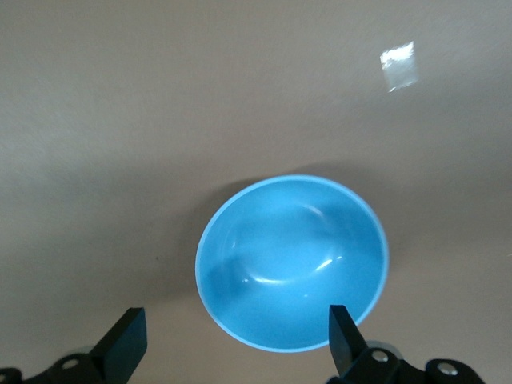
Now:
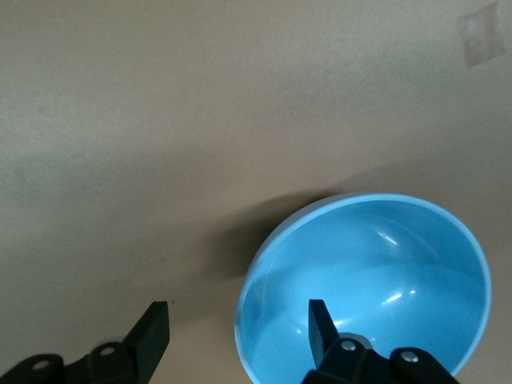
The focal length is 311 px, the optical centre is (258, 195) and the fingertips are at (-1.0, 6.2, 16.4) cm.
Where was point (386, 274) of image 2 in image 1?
[320, 244]
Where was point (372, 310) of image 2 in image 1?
[309, 272]
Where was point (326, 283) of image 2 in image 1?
[274, 249]
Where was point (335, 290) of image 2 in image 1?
[281, 255]
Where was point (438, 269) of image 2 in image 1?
[355, 239]
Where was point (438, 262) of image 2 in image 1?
[355, 234]
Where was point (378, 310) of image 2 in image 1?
[314, 272]
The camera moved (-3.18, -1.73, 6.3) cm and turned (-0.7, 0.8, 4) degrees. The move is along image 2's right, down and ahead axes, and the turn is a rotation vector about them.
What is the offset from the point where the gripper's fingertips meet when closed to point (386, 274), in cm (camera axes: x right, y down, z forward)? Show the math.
In image 1: (320, 244)
Lens distortion: small
Corrected for the turn = (320, 244) rotated by (0.7, -0.8, -4) degrees = (319, 236)
Shift in x = 319 − 386 = -67 px
Pixels from centre = 319 − 258 = 61 px
Depth = (focal length × move right − pixels from centre × move ahead) / shift = (311 × (-3.18) − 61 × 6.3) / (-67) = (-988.98 − 384.3) / (-67) = -1373.28 / (-67) = 20.5 cm
Right of the camera = (x − centre x) × depth / focal length = (386 − 258) × 20.5 / 311 = 8.4 cm
Down from the camera = (y − centre y) × depth / focal length = (274 − 195) × 20.5 / 311 = 5.2 cm
Offset = (right, down, depth) − fingertips = (8.4, 5.2, 20.5) − (-1.0, 6.2, 16.4) = (9.4, -1.0, 4.1) cm
Would the fingertips close on that exact spot? no
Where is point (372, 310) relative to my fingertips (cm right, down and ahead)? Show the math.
In image 1: (309, 272)
Lens distortion: small
Corrected for the turn = (309, 272) rotated by (0.7, -0.8, -4) degrees = (309, 264)
Shift in x = 309 − 372 = -63 px
Pixels from centre = 309 − 258 = 51 px
Depth = (focal length × move right − pixels from centre × move ahead) / shift = (311 × (-3.18) − 51 × 6.3) / (-63) = (-988.98 − 321.3) / (-63) = -1310.28 / (-63) = 20.8 cm
Right of the camera = (x − centre x) × depth / focal length = (372 − 258) × 20.8 / 311 = 7.6 cm
Down from the camera = (y − centre y) × depth / focal length = (310 − 195) × 20.8 / 311 = 7.7 cm
Offset = (right, down, depth) − fingertips = (7.6, 7.7, 20.8) − (-1.0, 6.2, 16.4) = (8.6, 1.5, 4.4) cm
Would the fingertips close on that exact spot? no
